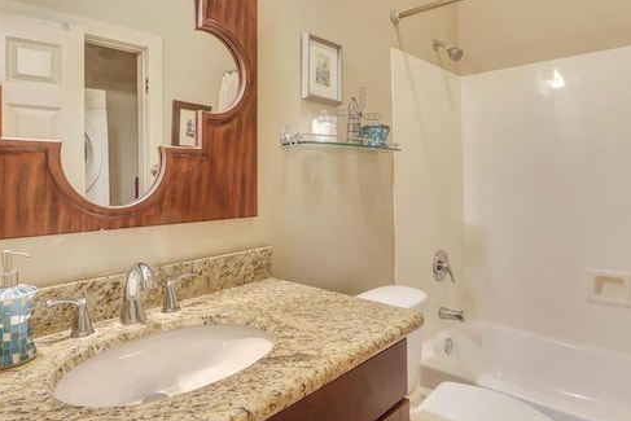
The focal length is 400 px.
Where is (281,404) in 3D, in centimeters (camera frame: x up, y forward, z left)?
(-27, 56, 5)

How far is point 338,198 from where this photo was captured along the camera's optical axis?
59.8 inches

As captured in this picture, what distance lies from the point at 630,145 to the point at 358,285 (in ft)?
4.68

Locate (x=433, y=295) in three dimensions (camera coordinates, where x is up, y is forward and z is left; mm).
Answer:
(-434, 2027, -599)

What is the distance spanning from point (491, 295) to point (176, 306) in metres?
1.88

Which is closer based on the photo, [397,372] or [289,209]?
[397,372]

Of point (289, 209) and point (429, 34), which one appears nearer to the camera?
point (289, 209)

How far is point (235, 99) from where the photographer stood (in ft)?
3.83

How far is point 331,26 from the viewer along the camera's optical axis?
149 centimetres

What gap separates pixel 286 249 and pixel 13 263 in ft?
2.37

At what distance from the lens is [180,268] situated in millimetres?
1016

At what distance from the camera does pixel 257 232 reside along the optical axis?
1.24 m

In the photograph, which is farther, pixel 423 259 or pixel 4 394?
pixel 423 259

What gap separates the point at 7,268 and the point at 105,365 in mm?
243

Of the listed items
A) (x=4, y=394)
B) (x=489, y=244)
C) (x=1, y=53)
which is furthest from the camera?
(x=489, y=244)

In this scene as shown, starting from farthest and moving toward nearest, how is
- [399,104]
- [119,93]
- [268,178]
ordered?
[399,104] > [268,178] > [119,93]

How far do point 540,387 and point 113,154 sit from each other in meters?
2.12

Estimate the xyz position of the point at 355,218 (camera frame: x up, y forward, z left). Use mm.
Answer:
(-31, 1589, -160)

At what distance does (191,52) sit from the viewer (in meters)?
1.07

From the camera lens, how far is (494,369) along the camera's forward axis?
7.02 ft

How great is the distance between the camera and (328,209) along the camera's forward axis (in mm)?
1478

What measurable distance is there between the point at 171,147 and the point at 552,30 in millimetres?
1993

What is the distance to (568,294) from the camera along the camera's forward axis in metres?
2.01
